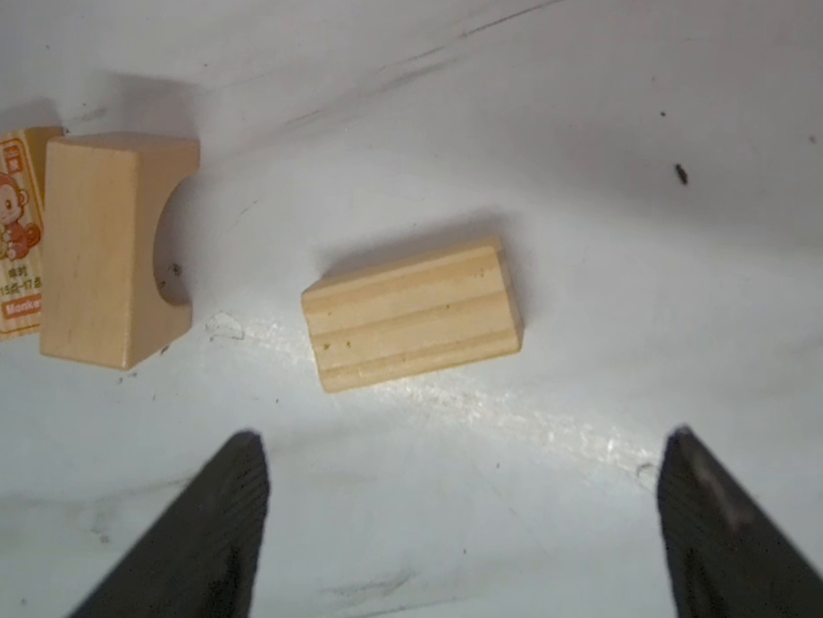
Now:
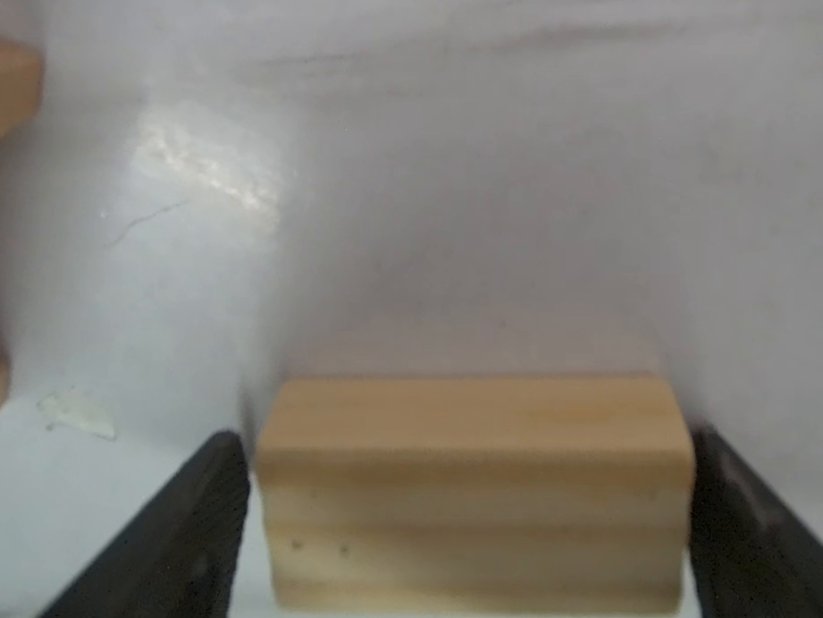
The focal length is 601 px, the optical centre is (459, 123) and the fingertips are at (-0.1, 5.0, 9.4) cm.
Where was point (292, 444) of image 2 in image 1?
[317, 289]
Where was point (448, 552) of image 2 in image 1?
[396, 334]
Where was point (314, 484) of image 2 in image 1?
[329, 307]
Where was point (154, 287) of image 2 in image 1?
[252, 244]
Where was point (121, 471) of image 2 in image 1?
[247, 358]
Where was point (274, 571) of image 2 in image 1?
[319, 367]
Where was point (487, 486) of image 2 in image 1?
[406, 290]
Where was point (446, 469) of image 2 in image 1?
[386, 285]
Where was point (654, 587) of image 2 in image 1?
[502, 333]
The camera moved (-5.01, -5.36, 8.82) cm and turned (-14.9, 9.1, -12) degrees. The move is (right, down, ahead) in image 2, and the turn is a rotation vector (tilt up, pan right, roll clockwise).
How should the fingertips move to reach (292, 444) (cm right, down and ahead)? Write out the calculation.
Same point in image 1: (317, 289)
Lens distortion: small
Corrected for the turn = (317, 289) rotated by (14.9, -9.1, 12) degrees = (201, 90)
Shift in y = 90 - 444 = -354 px
Pixels from centre = 90 - 123 = -33 px
Depth = (focal length × move down - pixels from centre × move ahead) / shift = (601 × (-5.36) - (-33) × 8.82) / (-354) = (-3221.36 - (-291.06)) / (-354) = -2930.3 / (-354) = 8.3 cm
Right of the camera ≈ -2.3 cm
Down from the camera ≈ 4.2 cm
From the fingertips = (right, down, depth) - fingertips = (-2.3, 4.2, 8.3) - (-0.1, 5.0, 9.4) = (-2.2, -0.8, -1.1) cm
Between the fingers? maybe
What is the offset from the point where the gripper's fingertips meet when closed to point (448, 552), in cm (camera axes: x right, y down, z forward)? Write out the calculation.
Same point in image 1: (396, 334)
Lens distortion: small
Corrected for the turn = (396, 334) rotated by (14.9, -9.1, 12) degrees = (277, 148)
Shift in y = 148 - 552 = -404 px
Pixels from centre = 148 - 123 = 25 px
Depth = (focal length × move down - pixels from centre × move ahead) / shift = (601 × (-5.36) - 25 × 8.82) / (-404) = (-3221.36 - 220.5) / (-404) = -3441.86 / (-404) = 8.5 cm
Right of the camera ≈ -0.2 cm
Down from the camera ≈ 5.7 cm
From the fingertips = (right, down, depth) - fingertips = (-0.2, 5.7, 8.5) - (-0.1, 5.0, 9.4) = (-0.1, 0.7, -0.9) cm
Between the fingers? yes
